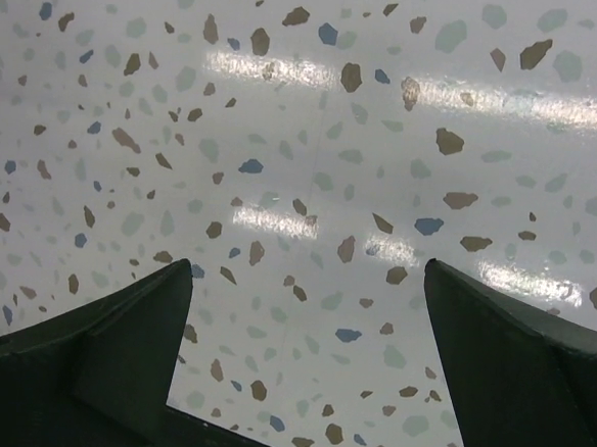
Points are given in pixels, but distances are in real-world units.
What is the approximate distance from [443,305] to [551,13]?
204mm

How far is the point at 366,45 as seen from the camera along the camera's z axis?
0.261 m

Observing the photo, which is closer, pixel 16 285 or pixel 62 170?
pixel 62 170

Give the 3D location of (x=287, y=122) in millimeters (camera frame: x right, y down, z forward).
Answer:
(-8, -72, 288)

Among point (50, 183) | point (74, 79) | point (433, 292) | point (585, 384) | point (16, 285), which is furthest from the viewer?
point (16, 285)

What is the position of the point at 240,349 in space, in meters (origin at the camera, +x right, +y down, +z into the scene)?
(-0.048, 0.105, 0.337)

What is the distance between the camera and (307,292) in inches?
12.12

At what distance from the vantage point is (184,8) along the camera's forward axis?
298mm

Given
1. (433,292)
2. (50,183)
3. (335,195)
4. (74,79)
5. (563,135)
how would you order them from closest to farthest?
(433,292) < (563,135) < (335,195) < (74,79) < (50,183)

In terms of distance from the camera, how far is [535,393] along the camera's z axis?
75 millimetres

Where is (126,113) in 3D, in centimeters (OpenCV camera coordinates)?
(-14.1, -9.0, 33.1)

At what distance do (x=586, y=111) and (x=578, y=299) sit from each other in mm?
116

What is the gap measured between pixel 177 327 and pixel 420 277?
19.1 cm

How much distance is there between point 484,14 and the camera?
0.236m

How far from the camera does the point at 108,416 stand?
3.55 inches

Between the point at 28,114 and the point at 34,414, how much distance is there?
1.250 feet

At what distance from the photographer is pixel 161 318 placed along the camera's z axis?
119 mm

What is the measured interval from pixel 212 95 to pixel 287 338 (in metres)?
0.197

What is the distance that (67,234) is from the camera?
37.5 centimetres

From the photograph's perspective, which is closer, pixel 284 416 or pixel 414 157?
pixel 414 157

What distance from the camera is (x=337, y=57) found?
269mm

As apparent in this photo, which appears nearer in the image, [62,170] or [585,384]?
[585,384]

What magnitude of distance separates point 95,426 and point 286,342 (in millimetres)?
244
